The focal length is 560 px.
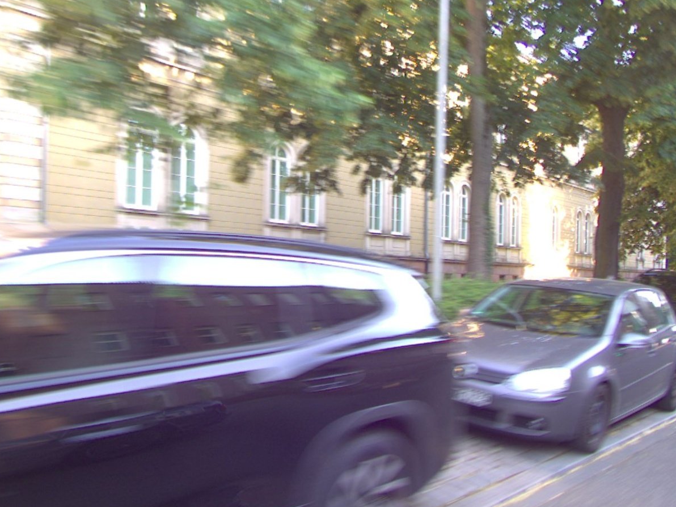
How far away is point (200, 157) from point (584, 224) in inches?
1412

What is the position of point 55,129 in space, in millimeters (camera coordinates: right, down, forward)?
(-2318, -986, 4446)

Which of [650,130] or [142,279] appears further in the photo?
[650,130]

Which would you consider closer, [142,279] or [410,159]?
[142,279]

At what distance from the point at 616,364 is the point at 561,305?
1885mm

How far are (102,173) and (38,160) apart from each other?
2.28 meters

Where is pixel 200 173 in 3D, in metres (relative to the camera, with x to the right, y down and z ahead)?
(-5.08, -2.83, 20.35)

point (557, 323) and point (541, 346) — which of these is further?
point (557, 323)

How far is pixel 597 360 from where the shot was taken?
506 cm

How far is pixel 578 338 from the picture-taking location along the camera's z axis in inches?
212

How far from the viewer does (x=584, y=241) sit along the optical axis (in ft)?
153

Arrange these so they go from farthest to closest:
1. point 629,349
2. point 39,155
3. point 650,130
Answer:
point 650,130
point 39,155
point 629,349

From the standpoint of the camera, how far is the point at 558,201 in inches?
1685

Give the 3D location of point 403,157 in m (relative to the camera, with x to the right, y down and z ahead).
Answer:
(1.79, -2.59, 16.21)

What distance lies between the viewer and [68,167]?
16.8m

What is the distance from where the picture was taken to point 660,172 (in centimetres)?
2329

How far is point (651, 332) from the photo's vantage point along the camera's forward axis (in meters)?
6.22

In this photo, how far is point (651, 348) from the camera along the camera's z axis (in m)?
6.02

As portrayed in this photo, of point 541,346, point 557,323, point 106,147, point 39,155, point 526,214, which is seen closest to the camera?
point 541,346

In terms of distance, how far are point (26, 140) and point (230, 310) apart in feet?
48.9

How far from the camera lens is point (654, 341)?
19.9 feet

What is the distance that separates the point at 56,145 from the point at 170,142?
13.1 m

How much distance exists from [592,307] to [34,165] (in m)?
14.6
